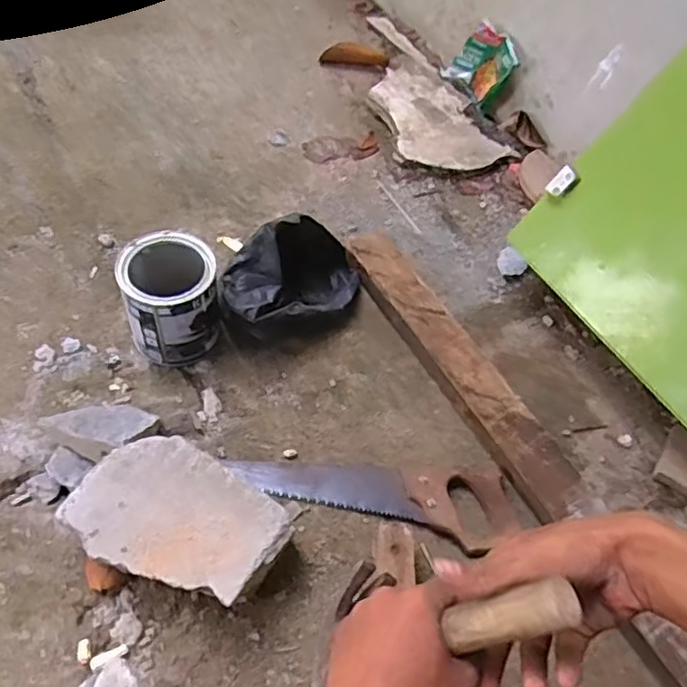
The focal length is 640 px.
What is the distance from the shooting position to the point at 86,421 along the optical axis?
2.303 feet

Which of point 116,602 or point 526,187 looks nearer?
point 116,602

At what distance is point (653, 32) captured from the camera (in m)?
0.91

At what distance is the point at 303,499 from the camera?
2.336ft

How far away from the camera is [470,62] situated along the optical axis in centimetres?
110.9

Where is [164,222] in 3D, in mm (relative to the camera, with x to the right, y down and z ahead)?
(-264, -179, 936)

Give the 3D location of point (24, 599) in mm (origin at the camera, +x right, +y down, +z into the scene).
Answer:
(-315, 252, 627)

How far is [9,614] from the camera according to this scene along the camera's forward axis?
2.026ft

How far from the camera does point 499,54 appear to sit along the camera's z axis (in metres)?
1.08

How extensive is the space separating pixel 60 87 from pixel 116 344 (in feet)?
1.80

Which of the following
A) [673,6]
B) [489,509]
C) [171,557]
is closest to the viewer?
[171,557]

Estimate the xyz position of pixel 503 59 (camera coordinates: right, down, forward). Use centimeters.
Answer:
(26.3, -46.8, 104.6)

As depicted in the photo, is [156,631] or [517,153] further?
[517,153]

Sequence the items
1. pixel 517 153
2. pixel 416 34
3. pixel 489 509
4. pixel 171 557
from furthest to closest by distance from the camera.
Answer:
pixel 416 34
pixel 517 153
pixel 489 509
pixel 171 557

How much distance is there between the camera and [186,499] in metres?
0.63

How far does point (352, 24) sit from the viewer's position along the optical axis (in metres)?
1.24

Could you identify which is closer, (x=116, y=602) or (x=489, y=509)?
(x=116, y=602)

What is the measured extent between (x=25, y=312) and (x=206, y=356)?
245 mm

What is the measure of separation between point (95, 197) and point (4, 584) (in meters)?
0.56

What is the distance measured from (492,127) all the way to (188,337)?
0.66 meters

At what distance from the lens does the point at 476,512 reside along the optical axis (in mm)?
715

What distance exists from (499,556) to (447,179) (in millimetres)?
741

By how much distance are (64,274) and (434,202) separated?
21.71 inches
